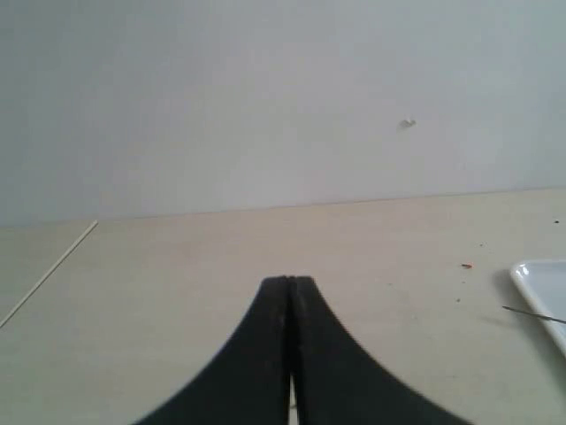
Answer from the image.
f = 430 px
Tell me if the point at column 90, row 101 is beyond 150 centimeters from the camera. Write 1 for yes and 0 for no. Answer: 0
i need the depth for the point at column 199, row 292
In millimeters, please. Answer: 511
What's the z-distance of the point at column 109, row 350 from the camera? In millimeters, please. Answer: 436
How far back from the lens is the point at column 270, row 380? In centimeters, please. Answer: 7.0
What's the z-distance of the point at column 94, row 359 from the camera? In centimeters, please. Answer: 42.6
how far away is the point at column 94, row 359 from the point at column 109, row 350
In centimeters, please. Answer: 1.5
